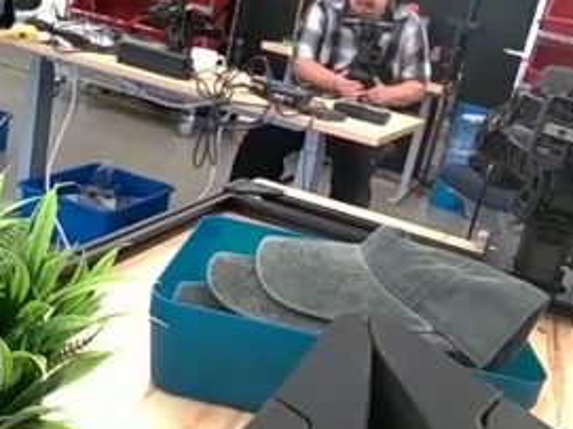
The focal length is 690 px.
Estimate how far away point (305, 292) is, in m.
0.467
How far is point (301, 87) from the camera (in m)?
2.566
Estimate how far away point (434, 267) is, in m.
0.465
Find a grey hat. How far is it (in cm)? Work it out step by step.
Pixel: (387, 275)
Endpoints: (260, 244), (531, 326)
Size in the image = sqrt((531 - 260)^2 + (326 - 244)^2) = 283 px
Physical size ≈ 19.8 cm
Distance = focal length * physical size / size in the image = 690 * 19.8 / 283 = 48.3 cm
